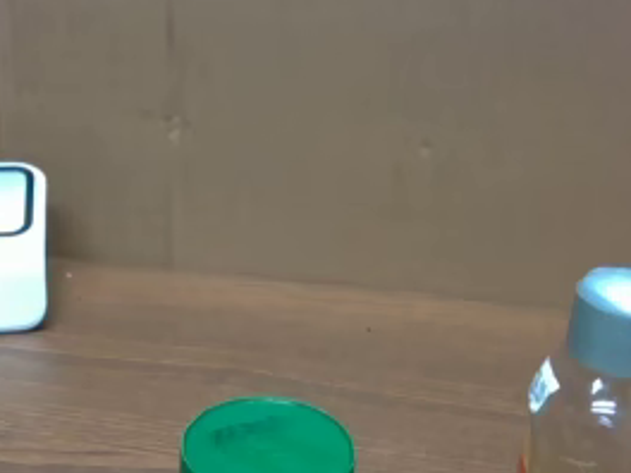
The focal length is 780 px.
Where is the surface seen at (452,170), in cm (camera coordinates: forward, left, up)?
(60.0, -10.0, 4.8)

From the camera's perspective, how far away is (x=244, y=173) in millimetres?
616

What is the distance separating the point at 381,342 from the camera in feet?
1.816

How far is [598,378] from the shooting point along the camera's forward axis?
24.7 cm

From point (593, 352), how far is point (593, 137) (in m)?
0.369

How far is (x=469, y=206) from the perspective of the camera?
60.8 centimetres

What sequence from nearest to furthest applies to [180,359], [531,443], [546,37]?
1. [531,443]
2. [180,359]
3. [546,37]

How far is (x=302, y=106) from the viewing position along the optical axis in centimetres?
59.4

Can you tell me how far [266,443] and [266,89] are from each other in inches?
14.16

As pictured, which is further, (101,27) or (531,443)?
(101,27)

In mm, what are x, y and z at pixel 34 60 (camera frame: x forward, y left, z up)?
(601, 221, 138)

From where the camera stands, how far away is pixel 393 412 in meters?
0.469

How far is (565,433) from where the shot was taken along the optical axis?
0.252m

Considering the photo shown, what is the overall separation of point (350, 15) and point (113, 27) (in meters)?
0.177

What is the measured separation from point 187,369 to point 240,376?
0.114ft

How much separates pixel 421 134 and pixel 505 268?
0.125 m

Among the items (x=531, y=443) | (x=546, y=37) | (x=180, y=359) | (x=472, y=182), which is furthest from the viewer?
(x=472, y=182)

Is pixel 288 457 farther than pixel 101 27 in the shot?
No

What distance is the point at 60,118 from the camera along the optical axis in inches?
24.23

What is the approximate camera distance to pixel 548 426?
25.5 cm

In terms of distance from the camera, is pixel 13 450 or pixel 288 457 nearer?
pixel 288 457

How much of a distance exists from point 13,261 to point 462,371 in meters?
0.309

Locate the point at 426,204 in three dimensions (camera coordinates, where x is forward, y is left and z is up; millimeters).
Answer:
(610, -83, 23)
